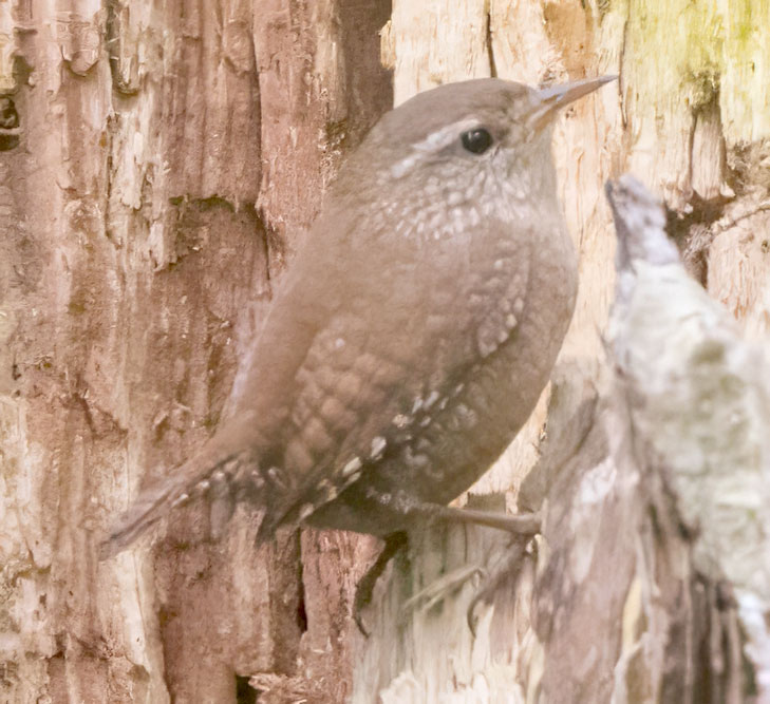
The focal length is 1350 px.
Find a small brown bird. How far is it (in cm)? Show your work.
Position in the image: (400, 326)
Edges: (261, 537), (557, 86)
Size in pixels = sqrt((557 - 261)^2 + (537 - 86)^2) = 539 px
True size ≈ 7.4 cm
Depth = focal length * true size / size in pixels = 1350 * 7.4 / 539 = 18.5 cm
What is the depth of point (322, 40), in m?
0.20
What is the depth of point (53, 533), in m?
0.20
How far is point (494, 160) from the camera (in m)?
0.18
